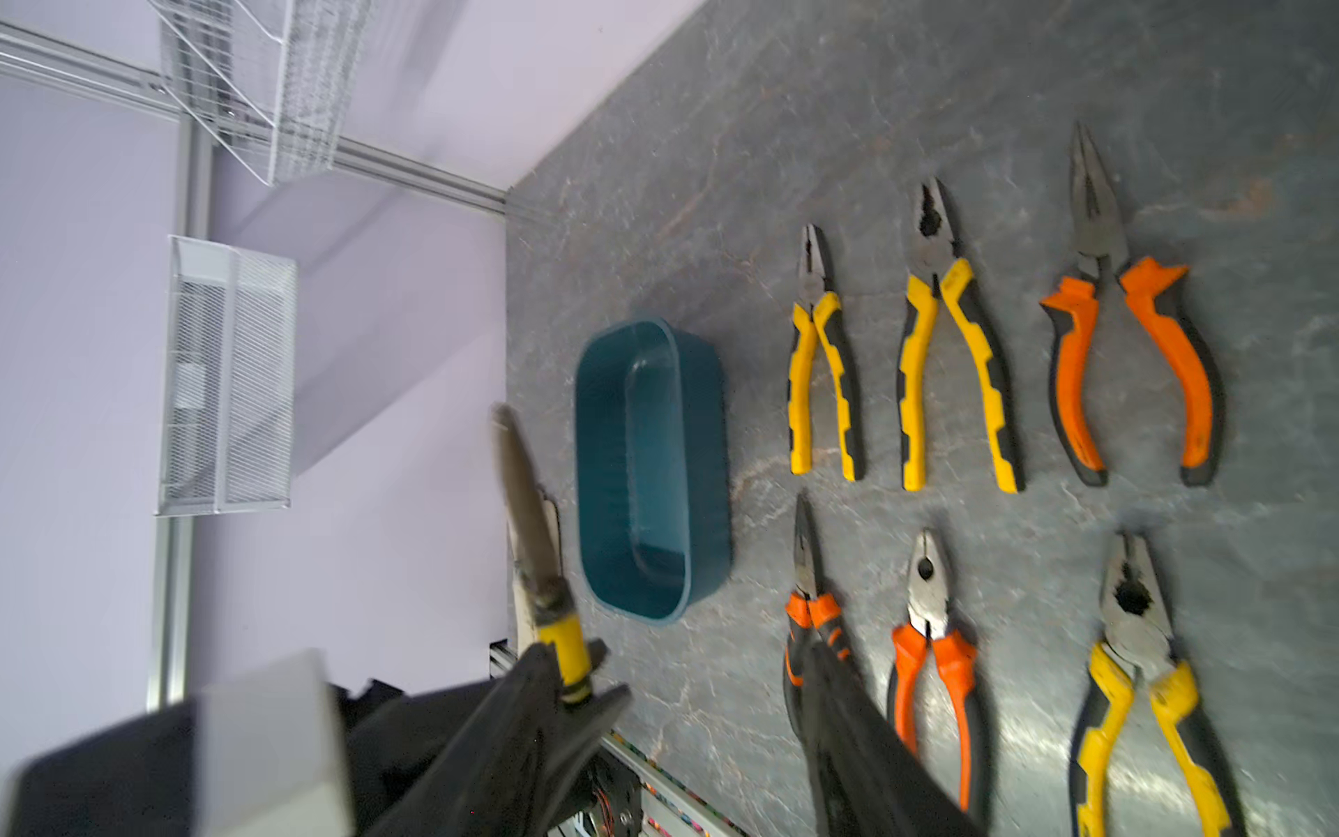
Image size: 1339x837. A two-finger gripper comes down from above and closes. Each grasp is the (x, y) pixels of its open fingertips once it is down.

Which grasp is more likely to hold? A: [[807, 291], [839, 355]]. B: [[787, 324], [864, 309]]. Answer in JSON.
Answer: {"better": "B", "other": "too_narrow"}

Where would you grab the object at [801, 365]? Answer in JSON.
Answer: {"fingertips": [[788, 358], [866, 342]]}

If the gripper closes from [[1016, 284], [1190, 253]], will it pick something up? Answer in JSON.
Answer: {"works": false, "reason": "blocked"}

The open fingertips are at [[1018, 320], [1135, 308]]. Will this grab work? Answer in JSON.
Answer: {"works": false, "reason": "blocked"}

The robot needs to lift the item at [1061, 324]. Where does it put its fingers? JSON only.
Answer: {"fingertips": [[1030, 347], [1126, 345]]}

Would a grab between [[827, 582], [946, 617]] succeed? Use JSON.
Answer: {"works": false, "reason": "finger_hits_object"}

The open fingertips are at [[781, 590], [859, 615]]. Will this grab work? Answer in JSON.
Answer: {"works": true}

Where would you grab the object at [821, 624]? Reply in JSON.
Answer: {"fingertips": [[782, 601], [859, 625]]}

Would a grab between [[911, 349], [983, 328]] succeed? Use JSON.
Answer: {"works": false, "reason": "finger_hits_object"}

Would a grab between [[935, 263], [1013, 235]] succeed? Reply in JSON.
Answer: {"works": false, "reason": "slips"}

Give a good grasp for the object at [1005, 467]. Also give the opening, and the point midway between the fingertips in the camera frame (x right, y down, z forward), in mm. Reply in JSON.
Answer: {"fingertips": [[962, 382], [1033, 361]], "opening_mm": 35, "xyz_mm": [184, -18, 266]}

